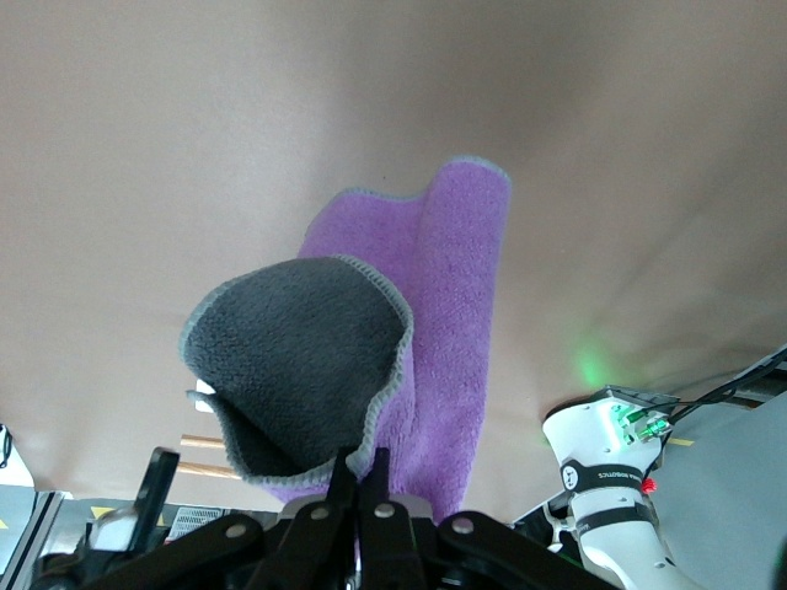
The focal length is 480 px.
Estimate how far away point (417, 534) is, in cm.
11.4
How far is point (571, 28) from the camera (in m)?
0.39
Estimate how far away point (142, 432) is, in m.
0.89
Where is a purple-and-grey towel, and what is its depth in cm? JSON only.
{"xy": [351, 343], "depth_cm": 20.7}
